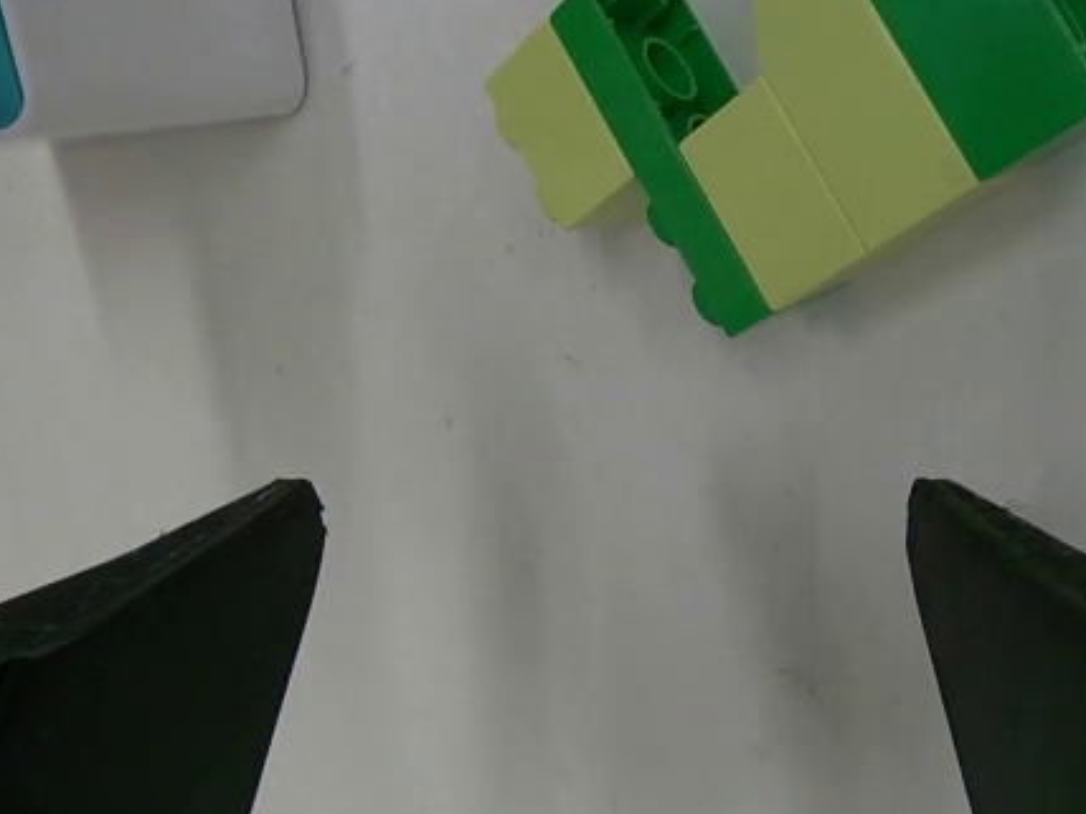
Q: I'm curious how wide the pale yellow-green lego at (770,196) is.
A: 1.7 cm.
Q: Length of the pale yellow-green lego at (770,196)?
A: 3.1 cm.
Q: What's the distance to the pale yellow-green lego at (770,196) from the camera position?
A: 15.3 cm.
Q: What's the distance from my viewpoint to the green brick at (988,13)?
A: 12.9 cm.
